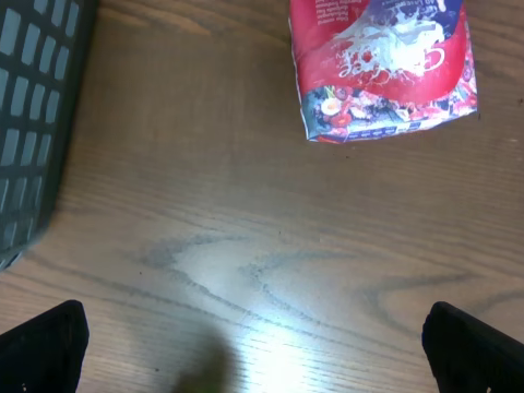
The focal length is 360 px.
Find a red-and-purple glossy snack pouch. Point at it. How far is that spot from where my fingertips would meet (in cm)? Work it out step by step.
Where the fingertips would meet: pixel (248, 322), depth ≈ 9.5 cm
Red-and-purple glossy snack pouch: pixel (384, 55), depth ≈ 26.2 cm
Ahead = object depth - fingertip depth = 26.2 - 9.5 = 16.7 cm
Right of the fingertips ≈ 9.9 cm
Down from the fingertips ≈ -13.9 cm
Distance = sqrt(ahead^2 + right^2 + down^2) = sqrt(16.7^2 + 9.9^2 + (-13.9)^2) = 23.9 cm
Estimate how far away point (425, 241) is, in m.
0.33
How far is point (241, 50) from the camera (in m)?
0.33
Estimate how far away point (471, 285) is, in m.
0.33
